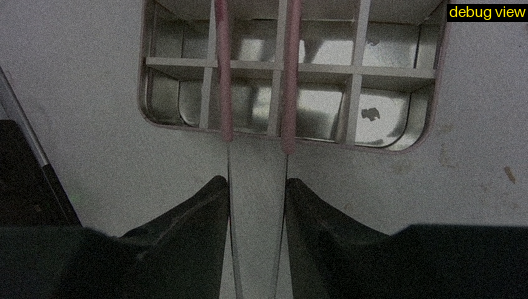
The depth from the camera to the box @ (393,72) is 147 millimeters.
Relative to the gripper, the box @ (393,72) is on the right.
